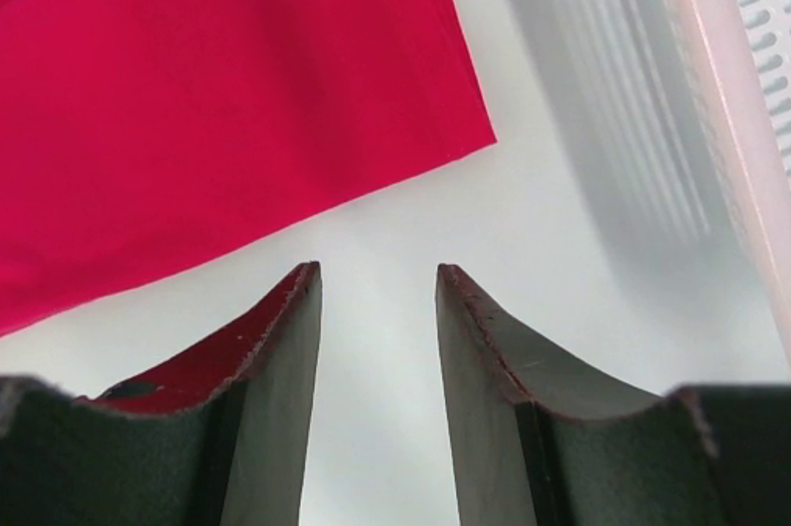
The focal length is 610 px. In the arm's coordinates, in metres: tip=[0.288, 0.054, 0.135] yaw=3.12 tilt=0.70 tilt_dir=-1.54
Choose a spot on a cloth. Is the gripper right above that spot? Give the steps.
Cloth: at (165, 42)
Where the gripper would land: (392, 191)
Gap right in the picture ≈ -0.094 m
Gap up in the picture ≈ 0.065 m
Picture right, in the arm's axes = (cos(yaw), sin(yaw)) = (cos(3.12), sin(3.12)) = (-1.000, 0.022)
Picture up, in the arm's axes = (-sin(yaw), cos(yaw)) = (-0.022, -1.000)
Move = gap right · picture right + gap up · picture up = -0.094 · (-1.000, 0.022) + 0.065 · (-0.022, -1.000) = (0.093, -0.067) m
New position = tip + move = (0.288, 0.054) + (0.093, -0.067) = (0.381, -0.013) m
Distance to move = √(0.093² + (-0.067)²) = 0.115 m
Lined up (within 0.02 m)? 0.115 ≥ 0.02, so no
